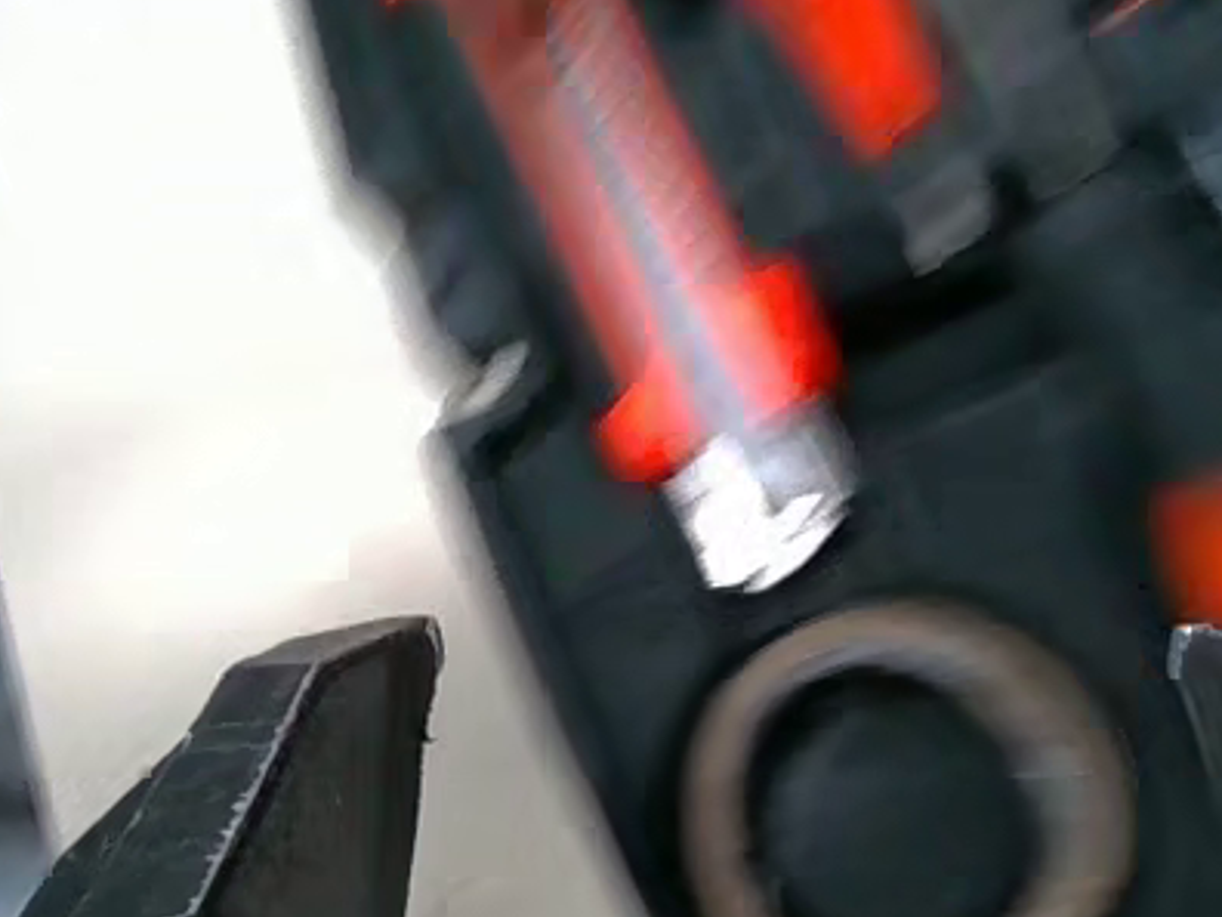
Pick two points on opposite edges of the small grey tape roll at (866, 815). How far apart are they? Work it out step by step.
Real span ≈ 5.0 cm
Edges: (683, 815), (1134, 815)
Apparent span = 1134 - 683 = 451 px
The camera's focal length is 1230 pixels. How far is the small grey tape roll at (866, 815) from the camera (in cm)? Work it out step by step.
Distance from the camera = focal length · real span / apparent span = 1230 · 5.0 / 451 = 13.6 cm
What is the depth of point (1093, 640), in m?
0.140
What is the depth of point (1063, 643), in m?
0.141
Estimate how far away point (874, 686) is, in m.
0.143
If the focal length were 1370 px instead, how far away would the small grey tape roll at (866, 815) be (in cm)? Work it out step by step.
Distance from the camera = focal length · real span / apparent span = 1370 · 5.0 / 451 = 15.2 cm
